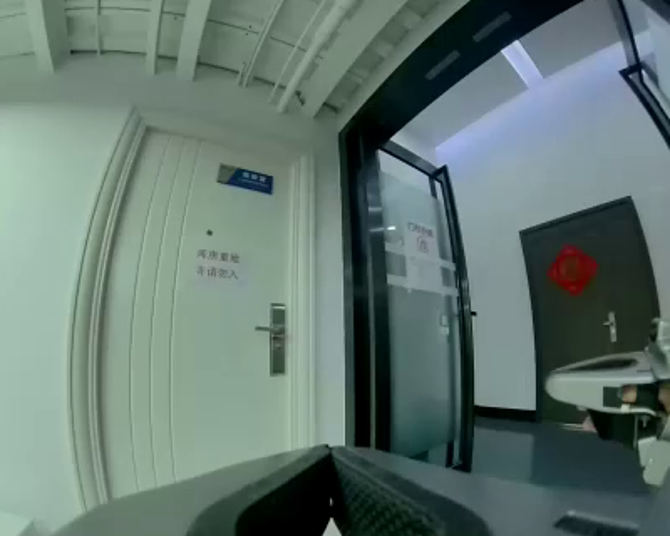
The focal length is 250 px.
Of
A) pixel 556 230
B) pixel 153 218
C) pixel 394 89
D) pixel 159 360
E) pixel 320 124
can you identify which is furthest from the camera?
pixel 556 230

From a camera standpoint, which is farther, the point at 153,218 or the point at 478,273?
the point at 478,273

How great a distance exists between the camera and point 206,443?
808 millimetres

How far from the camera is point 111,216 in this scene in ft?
2.901

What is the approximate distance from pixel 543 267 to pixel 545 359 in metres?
1.327

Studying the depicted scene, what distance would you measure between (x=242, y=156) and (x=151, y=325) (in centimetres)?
102.6

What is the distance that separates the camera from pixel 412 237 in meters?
1.613

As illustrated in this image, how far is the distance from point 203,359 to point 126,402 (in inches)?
14.19

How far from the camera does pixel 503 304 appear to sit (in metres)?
3.471

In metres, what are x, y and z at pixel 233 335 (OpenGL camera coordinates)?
(-0.451, -0.290, -1.039)

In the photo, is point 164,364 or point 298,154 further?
point 298,154

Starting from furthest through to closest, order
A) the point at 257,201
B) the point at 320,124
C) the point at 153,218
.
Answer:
the point at 320,124, the point at 257,201, the point at 153,218

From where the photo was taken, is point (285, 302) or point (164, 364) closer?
point (164, 364)

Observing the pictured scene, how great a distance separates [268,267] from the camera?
1248mm

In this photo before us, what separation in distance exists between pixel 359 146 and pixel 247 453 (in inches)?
73.84

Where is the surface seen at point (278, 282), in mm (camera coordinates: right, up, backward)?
(-281, -68, -1251)

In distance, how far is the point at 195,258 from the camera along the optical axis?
1063 mm

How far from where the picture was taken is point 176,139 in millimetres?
1200

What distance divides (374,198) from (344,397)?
1157mm

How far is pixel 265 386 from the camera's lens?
3.382 ft

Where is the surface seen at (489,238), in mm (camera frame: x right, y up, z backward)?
(2575, 564, -3912)

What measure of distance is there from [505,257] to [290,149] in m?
3.655

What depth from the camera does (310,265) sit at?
1323 mm
